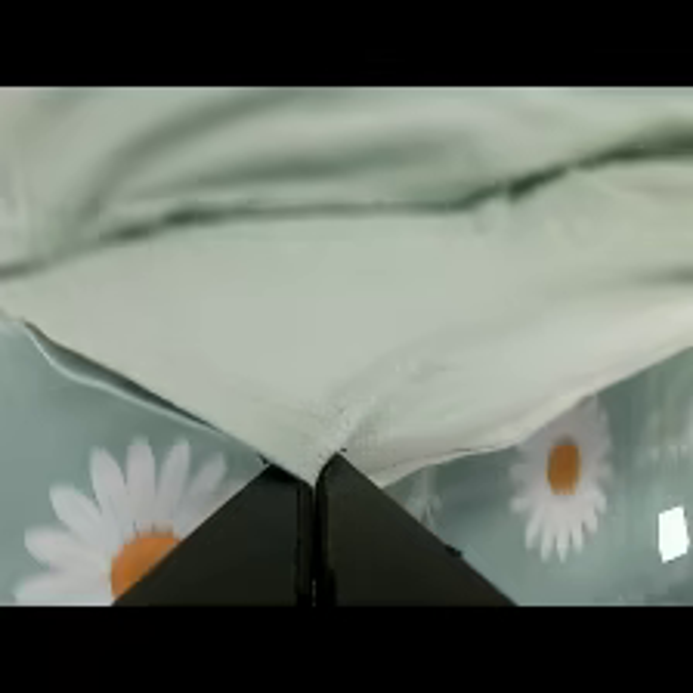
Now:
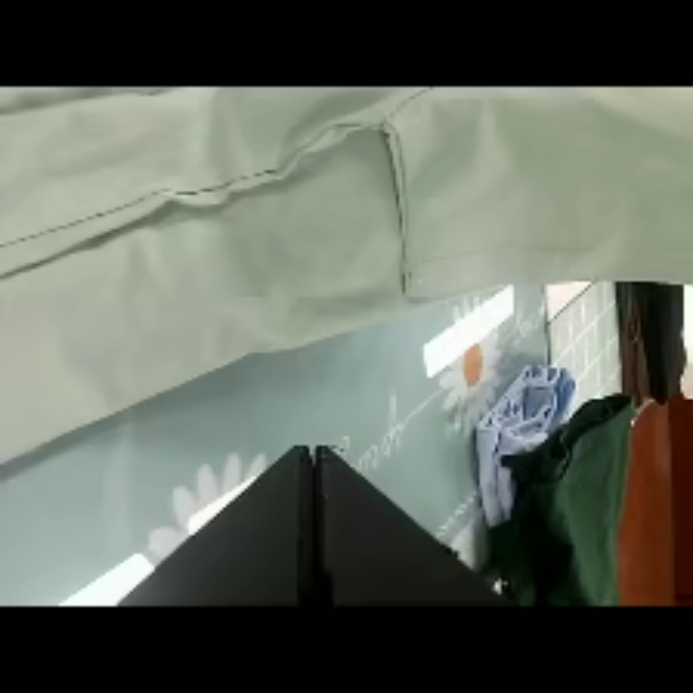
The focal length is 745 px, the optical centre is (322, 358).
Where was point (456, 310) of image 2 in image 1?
out of view
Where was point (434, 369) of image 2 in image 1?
out of view
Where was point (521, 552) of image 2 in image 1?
out of view
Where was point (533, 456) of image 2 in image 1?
out of view
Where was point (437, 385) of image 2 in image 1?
out of view
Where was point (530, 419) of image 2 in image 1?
out of view
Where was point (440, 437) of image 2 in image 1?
out of view
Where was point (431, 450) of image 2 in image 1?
out of view
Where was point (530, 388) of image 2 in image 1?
out of view
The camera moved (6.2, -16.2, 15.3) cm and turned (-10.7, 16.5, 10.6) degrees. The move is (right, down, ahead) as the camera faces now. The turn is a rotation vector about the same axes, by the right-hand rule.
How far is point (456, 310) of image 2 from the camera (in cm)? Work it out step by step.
In image 1: out of view, so can't triangulate
Depth by eye ≈ 59.8 cm
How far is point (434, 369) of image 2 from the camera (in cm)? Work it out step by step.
In image 1: out of view, so can't triangulate
Depth by eye ≈ 57.1 cm
